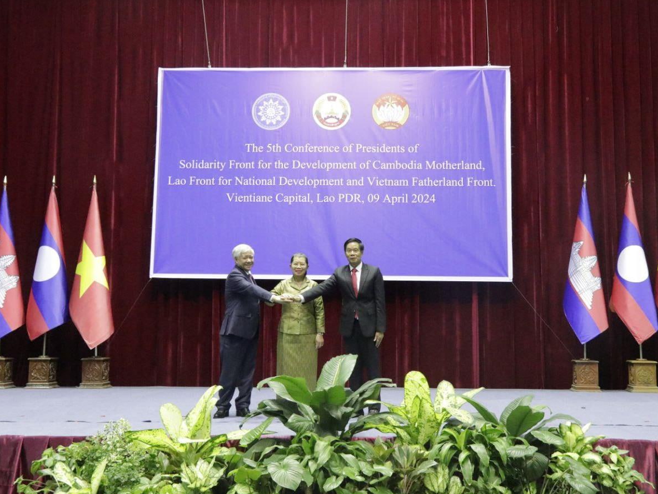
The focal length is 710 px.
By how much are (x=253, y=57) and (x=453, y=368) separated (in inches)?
122

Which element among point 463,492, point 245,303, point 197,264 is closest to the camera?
point 463,492

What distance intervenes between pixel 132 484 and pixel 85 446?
12.8 inches

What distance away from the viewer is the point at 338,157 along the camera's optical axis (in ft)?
19.0

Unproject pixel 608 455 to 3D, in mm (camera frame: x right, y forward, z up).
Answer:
(1133, 2871, -844)

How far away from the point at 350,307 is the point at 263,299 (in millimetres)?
512

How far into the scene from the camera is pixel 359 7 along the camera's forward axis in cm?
608

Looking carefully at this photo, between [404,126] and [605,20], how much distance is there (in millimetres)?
1949

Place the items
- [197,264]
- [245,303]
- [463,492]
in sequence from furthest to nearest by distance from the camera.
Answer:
[197,264] > [245,303] > [463,492]

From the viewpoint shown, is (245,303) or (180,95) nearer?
(245,303)

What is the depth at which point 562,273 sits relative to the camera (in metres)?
5.82

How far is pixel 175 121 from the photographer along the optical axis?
586 centimetres

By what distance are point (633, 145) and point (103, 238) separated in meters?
4.48

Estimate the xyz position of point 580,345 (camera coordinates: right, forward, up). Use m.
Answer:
(2.03, 5.73, -0.79)

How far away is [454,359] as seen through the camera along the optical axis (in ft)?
19.0

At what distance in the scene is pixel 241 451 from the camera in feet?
9.97

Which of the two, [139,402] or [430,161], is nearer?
[139,402]

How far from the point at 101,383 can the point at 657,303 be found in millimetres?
4352

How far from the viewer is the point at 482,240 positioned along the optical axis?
18.4 ft

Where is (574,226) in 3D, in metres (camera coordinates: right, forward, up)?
(2.02, 5.83, 0.16)

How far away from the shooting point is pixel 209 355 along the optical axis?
19.3ft

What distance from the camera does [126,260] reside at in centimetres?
597

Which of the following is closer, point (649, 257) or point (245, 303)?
point (245, 303)
